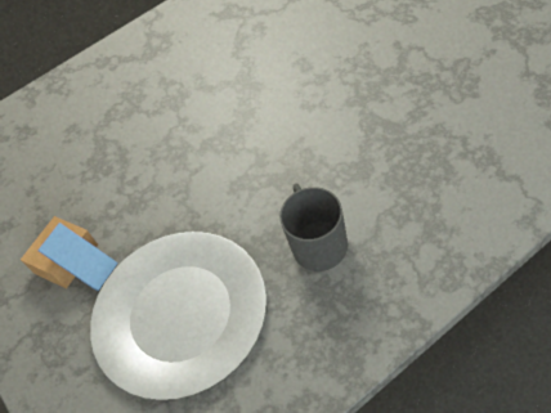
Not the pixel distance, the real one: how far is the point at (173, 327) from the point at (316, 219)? 10.5 in.
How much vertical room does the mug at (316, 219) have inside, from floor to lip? 3.6 in.
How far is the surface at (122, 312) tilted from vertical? 74 deg.
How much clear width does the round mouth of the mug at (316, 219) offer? 3.3 in.
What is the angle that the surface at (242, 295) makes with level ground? 12 deg.
